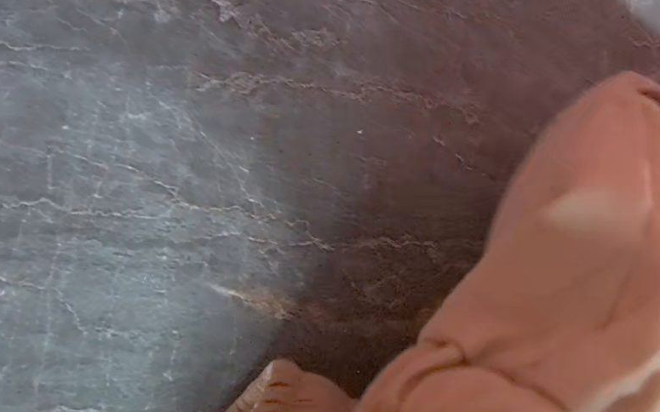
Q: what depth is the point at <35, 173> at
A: approximately 26.7 cm
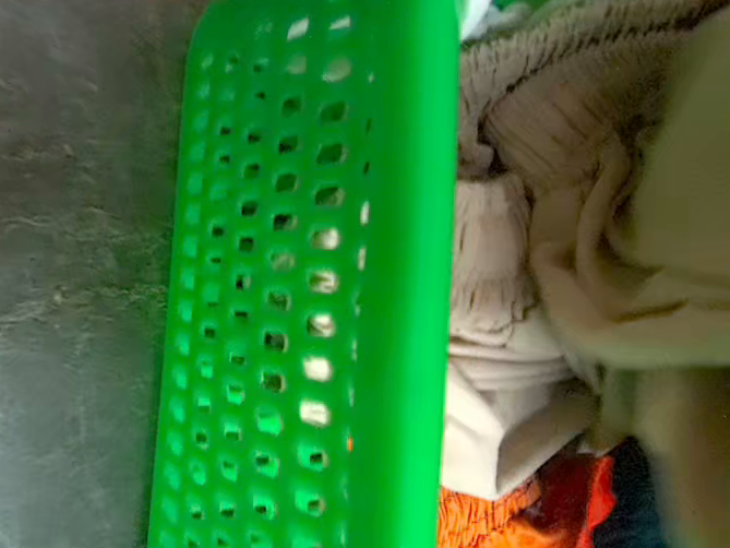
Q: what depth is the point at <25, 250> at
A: approximately 15.7 cm
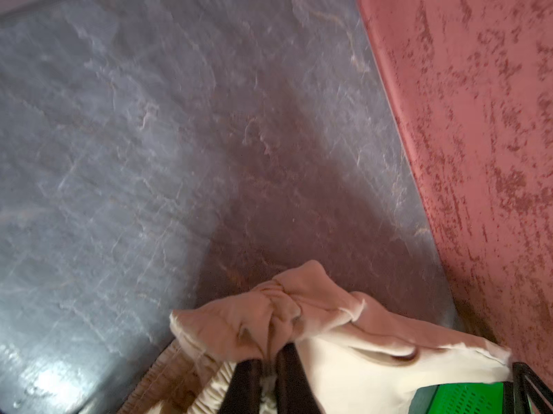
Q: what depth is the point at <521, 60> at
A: approximately 24.5 cm
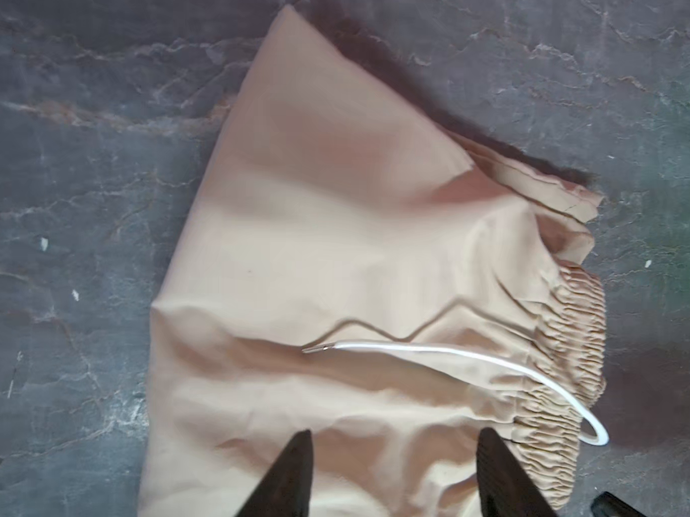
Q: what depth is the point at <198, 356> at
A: approximately 19.2 cm
